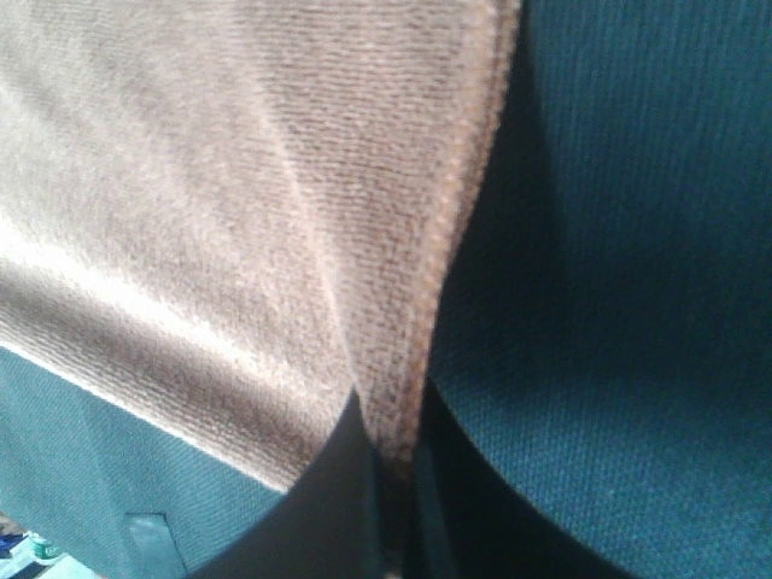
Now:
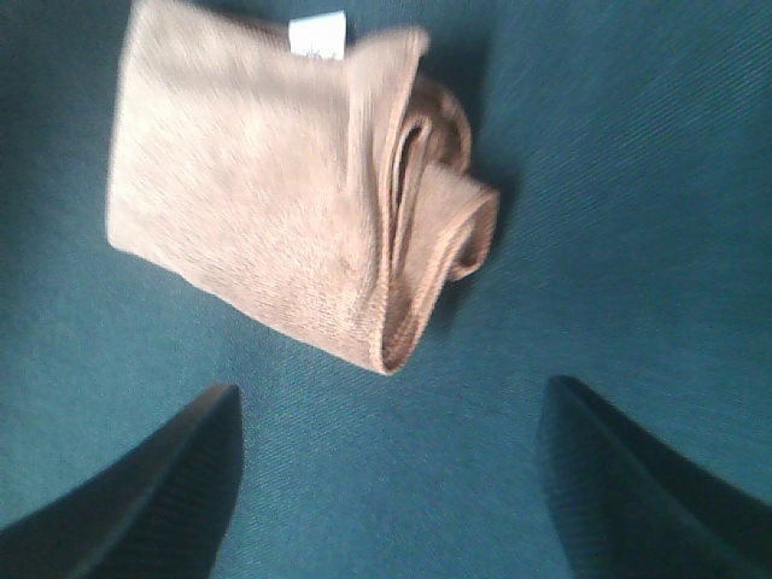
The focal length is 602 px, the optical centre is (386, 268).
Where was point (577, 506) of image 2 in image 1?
on the gripper
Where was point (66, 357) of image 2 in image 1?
out of view
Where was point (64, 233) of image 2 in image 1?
out of view
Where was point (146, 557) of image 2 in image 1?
on the gripper
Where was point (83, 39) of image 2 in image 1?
out of view
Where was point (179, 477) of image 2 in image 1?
on the gripper
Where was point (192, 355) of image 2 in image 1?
out of view
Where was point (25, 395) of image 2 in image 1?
out of view
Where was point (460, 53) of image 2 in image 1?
out of view
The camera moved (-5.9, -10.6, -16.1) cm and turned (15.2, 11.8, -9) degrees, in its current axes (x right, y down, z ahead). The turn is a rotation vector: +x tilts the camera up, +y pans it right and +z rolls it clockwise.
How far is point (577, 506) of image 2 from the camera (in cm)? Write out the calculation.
In image 1: it moves with the camera, so can't triangulate
Depth ≈ 10.2 cm
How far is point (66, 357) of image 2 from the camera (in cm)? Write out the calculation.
In image 1: out of view, so can't triangulate
Depth ≈ 34.6 cm
